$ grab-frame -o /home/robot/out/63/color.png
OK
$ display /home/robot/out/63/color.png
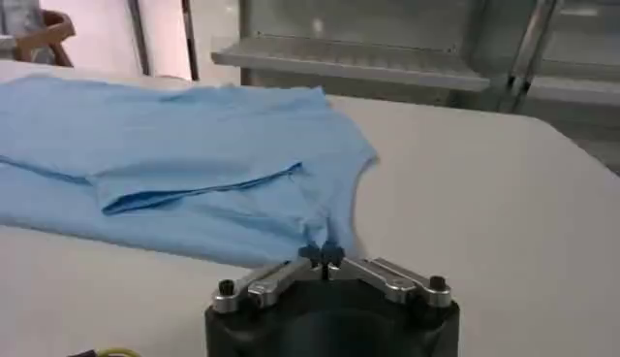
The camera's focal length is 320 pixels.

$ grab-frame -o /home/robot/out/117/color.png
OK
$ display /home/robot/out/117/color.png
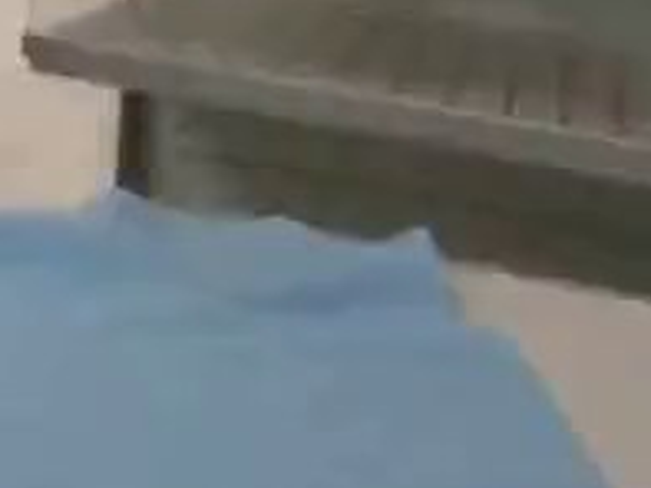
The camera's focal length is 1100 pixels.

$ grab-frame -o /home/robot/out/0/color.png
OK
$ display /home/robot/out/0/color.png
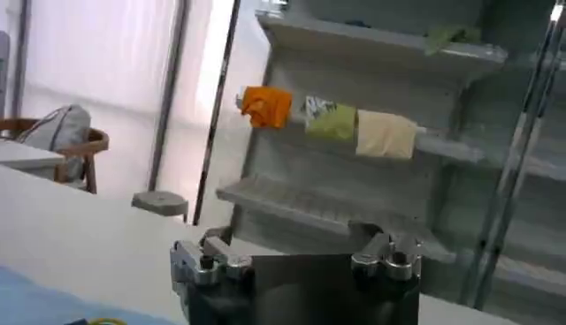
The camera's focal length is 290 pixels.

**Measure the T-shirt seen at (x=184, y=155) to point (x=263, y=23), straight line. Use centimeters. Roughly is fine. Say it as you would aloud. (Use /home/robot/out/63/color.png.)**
one hundred twenty-three centimetres

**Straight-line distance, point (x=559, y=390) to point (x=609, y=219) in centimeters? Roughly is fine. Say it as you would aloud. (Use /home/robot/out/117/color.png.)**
one hundred centimetres

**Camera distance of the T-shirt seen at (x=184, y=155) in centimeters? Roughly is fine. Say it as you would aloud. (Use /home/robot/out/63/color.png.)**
thirty-three centimetres

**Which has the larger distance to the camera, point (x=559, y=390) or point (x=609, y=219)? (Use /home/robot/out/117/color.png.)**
point (x=609, y=219)

